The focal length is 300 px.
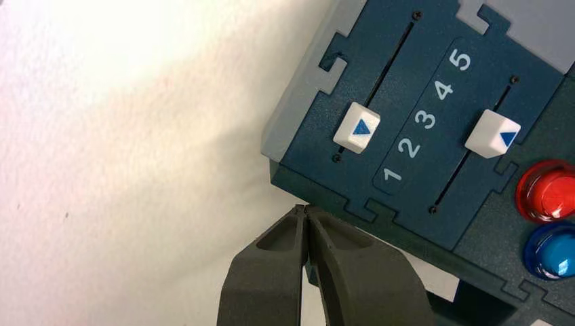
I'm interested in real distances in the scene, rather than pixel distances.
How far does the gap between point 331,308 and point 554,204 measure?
0.121 meters

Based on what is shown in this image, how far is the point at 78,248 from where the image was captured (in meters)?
0.226

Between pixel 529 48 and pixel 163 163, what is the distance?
8.87 inches

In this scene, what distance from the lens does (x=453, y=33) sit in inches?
5.00

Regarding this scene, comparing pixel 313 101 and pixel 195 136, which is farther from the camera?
pixel 195 136

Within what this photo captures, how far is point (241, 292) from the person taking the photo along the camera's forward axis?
7.0 cm

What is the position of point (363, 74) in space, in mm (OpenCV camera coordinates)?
(33, -40, 128)

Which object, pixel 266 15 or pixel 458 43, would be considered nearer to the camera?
pixel 458 43

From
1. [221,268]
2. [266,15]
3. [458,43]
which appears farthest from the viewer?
[221,268]

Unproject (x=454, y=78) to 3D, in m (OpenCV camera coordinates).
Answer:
(0.075, -0.039, 0.131)

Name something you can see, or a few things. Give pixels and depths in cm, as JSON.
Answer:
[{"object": "red button", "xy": [557, 193], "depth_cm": 13.8}]

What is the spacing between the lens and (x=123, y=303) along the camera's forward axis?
23.8 centimetres

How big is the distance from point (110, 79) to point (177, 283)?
0.164m

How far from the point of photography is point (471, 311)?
0.163 meters

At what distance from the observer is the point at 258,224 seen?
23.2 centimetres

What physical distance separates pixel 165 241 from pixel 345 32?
0.198 m

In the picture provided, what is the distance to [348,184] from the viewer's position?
0.135 metres

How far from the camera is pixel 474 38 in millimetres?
128
